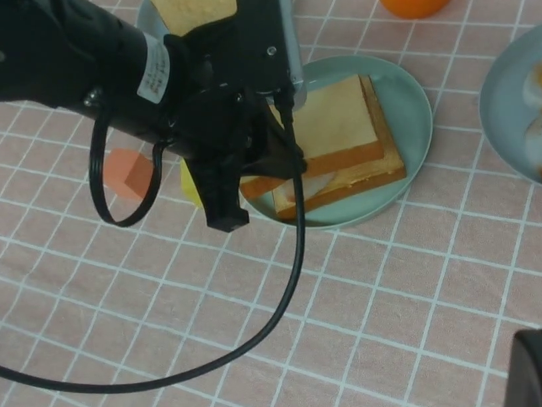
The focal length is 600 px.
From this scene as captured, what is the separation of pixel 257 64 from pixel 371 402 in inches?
9.82

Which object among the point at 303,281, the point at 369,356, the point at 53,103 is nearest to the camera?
the point at 53,103

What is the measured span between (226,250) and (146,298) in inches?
3.29

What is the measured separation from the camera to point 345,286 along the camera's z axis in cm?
48.3

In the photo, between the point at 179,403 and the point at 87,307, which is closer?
the point at 179,403

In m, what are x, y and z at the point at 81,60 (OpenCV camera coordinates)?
(-0.095, -0.071, 0.314)

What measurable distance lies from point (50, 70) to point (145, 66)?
0.054m

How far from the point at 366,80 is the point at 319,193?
12.3cm

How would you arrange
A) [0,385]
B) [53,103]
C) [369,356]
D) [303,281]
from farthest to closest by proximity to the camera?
1. [0,385]
2. [303,281]
3. [369,356]
4. [53,103]

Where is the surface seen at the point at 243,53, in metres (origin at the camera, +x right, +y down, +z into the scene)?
(-0.016, -0.089, 0.363)

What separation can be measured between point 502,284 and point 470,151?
0.123m

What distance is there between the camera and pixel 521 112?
19.78 inches

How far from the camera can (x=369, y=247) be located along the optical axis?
49.3cm

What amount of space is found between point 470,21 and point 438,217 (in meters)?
0.214

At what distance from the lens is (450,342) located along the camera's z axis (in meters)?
0.431

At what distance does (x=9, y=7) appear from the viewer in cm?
28.5

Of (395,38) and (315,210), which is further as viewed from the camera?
(395,38)

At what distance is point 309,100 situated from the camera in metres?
0.534

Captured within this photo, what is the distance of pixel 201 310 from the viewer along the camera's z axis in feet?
1.704

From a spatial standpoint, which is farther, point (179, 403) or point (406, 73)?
point (406, 73)

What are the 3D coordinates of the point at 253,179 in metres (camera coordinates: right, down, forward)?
(-0.014, -0.020, 0.506)

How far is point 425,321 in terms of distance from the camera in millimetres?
446

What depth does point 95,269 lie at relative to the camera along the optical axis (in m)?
0.585
